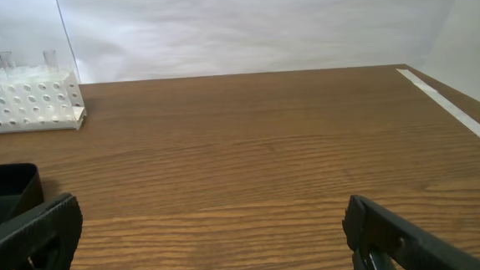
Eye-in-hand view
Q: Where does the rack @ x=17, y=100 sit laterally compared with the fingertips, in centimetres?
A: left 32.2
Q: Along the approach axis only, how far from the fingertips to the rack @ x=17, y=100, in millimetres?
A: 285
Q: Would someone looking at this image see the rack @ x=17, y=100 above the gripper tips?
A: yes
